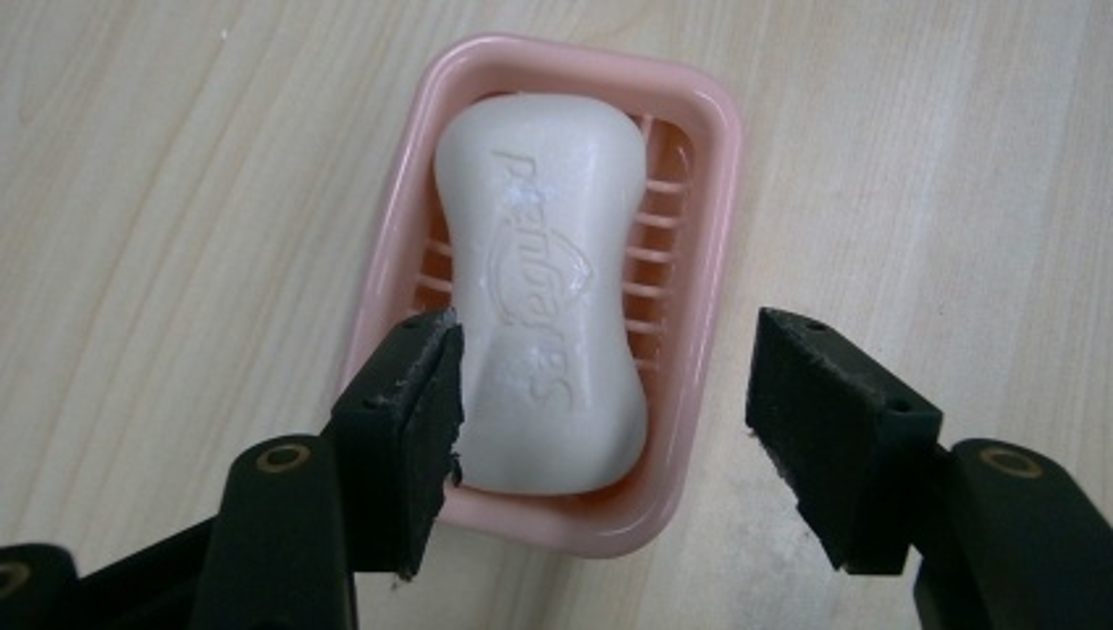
Prompt: distance from camera to the pink soap dish at x=599, y=523?
Response: 13.0 cm from the camera.

Prompt: Could you tell me whether the soap bar at x=539, y=166 would fit into a gap 8 cm wide?
Response: Yes.

Prompt: In the real world, how long is the soap bar at x=539, y=166?
Response: It's 8.9 cm long.

Prompt: Along the viewing direction, how far away is the soap bar at x=539, y=166?
Response: Its depth is about 12.4 cm.

